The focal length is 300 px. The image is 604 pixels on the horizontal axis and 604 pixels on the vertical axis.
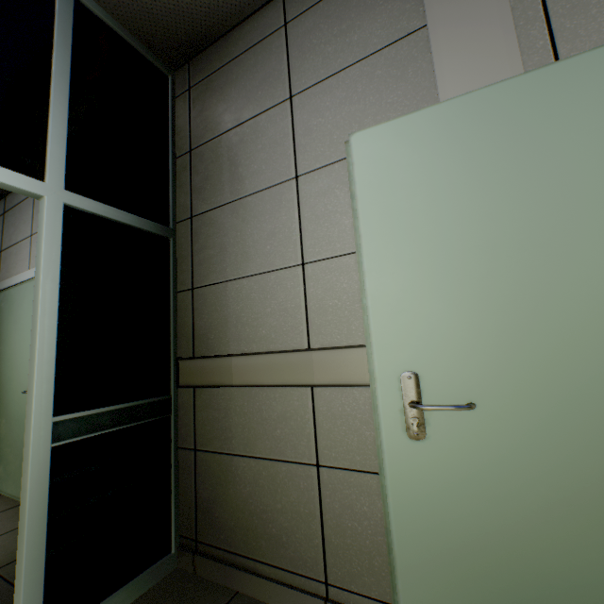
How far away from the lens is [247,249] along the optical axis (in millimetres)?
1753

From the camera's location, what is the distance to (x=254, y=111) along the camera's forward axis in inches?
72.3

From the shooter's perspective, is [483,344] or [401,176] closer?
[483,344]

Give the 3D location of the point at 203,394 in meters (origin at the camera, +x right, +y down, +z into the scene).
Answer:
(-0.59, 0.55, 1.81)

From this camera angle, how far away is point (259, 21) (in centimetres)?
189

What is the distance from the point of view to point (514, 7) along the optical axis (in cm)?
121

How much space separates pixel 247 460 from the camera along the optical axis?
1.61 m

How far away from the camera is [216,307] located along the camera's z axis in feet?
6.00

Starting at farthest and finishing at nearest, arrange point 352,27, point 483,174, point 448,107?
point 352,27, point 448,107, point 483,174

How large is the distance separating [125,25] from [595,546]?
10.7 feet

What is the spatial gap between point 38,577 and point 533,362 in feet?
6.65

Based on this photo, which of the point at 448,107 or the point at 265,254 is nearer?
the point at 448,107

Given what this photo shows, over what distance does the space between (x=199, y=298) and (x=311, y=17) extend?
174 centimetres

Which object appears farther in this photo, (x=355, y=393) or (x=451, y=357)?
(x=355, y=393)

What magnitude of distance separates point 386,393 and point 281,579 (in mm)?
1141

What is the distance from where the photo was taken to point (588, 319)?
881mm

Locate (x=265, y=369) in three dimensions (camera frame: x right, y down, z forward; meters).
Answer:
(-0.19, 0.35, 1.56)

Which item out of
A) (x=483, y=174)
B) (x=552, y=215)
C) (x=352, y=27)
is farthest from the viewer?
(x=352, y=27)

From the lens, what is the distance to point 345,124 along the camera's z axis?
152 cm

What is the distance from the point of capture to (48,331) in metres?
1.37

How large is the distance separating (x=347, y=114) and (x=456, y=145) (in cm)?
67

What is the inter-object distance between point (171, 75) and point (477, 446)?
291cm

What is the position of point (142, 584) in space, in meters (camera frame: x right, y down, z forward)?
(-0.83, 1.47, 1.57)
